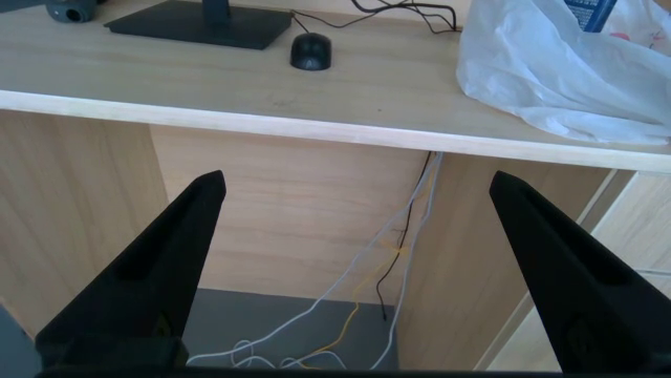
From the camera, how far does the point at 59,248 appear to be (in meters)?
0.641

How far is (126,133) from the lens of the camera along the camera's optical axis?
76.2 centimetres

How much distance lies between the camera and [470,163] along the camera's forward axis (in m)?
0.659

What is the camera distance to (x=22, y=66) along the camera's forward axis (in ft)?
1.140

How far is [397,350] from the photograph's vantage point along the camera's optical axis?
110.1 centimetres

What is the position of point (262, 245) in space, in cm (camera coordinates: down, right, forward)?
(14.3, -22.1, 107.9)

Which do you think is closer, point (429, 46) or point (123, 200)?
point (429, 46)

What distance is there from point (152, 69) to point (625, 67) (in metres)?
0.442

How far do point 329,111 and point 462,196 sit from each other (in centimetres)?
45.8

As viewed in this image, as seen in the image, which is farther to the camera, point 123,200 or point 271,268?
point 271,268

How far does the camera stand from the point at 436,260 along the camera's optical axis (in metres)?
0.804

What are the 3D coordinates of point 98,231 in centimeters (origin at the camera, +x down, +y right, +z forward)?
(6.7, -50.0, 73.0)

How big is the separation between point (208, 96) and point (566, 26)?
0.333 meters

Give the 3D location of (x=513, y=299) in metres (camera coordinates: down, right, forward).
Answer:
(0.143, 0.258, 0.492)

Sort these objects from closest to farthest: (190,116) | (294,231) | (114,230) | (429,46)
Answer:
(190,116)
(429,46)
(114,230)
(294,231)

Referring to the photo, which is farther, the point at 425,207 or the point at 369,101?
the point at 425,207

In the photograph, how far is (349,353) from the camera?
109.2cm

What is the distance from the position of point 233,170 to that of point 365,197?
1.177ft

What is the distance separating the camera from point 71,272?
68.5 cm

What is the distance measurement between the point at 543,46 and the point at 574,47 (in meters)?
0.024

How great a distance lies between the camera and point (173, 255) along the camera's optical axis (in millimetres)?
88

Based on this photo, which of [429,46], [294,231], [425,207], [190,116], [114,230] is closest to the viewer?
[190,116]

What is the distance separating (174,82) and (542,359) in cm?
64.6
